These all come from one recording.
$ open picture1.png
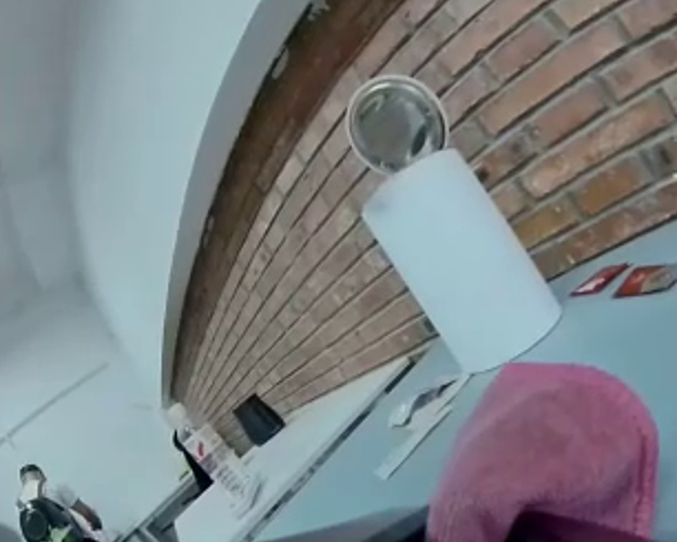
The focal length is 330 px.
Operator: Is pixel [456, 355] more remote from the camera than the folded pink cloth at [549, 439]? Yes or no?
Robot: Yes
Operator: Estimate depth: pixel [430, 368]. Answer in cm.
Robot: 47.9 centimetres
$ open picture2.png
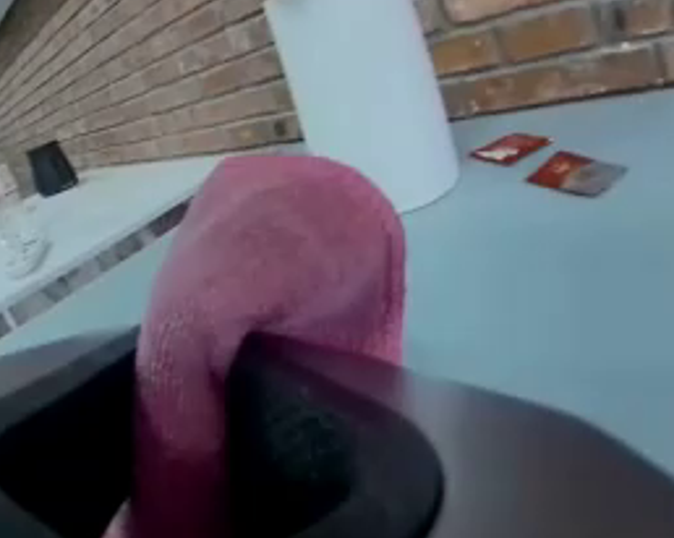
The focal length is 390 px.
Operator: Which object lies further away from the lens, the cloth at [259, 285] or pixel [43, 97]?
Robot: Pixel [43, 97]
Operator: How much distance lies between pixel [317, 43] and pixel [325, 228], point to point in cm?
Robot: 25.2 centimetres
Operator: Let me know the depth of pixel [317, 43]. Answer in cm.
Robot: 28.9 centimetres
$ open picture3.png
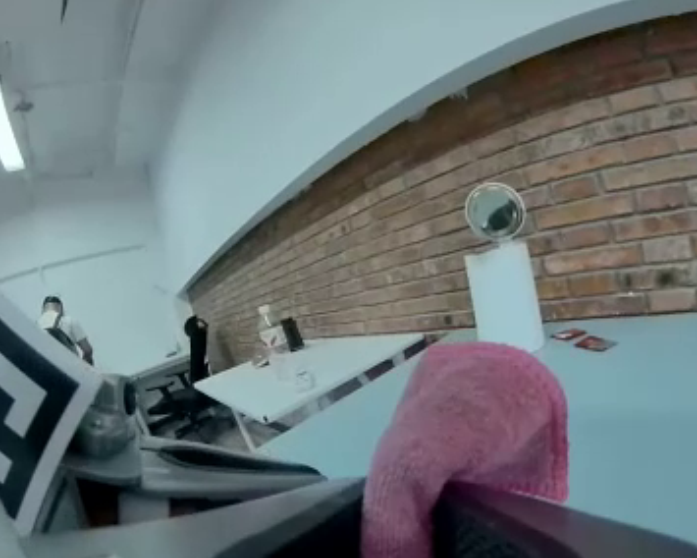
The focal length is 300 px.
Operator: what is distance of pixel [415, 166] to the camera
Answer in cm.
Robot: 91.5 centimetres
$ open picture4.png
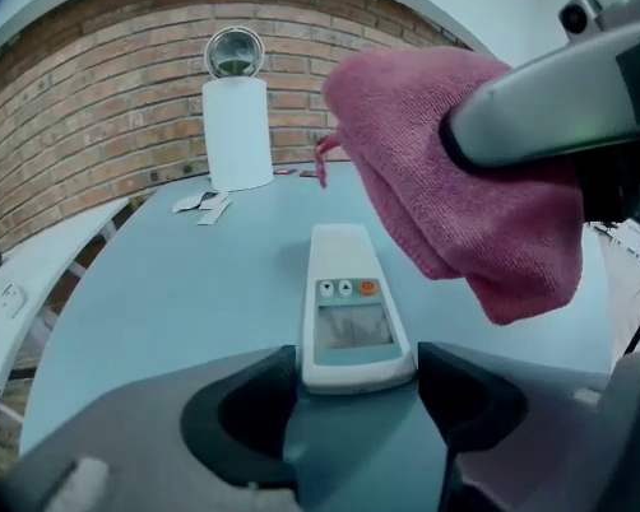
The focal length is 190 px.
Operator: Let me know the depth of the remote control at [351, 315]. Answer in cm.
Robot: 10.9 centimetres
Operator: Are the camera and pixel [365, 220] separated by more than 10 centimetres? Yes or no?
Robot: Yes
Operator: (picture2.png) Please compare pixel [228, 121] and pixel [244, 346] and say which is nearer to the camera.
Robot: Pixel [244, 346]
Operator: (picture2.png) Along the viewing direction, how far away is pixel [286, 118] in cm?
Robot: 65.9 centimetres
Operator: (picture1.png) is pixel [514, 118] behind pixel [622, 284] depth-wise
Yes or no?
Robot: Yes
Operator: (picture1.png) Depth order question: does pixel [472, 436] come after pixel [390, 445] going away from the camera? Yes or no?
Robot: No
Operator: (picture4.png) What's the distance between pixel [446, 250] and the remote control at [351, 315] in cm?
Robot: 6.5 centimetres
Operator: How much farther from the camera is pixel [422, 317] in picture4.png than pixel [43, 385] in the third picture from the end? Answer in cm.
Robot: 5.7 centimetres
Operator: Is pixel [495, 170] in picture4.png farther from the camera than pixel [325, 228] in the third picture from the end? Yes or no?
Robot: No
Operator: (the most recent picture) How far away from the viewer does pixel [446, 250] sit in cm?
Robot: 6.9 centimetres
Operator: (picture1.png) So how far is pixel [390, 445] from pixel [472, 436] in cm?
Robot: 26.5 centimetres
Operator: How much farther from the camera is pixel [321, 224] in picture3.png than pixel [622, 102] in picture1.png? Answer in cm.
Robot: 99.3 centimetres
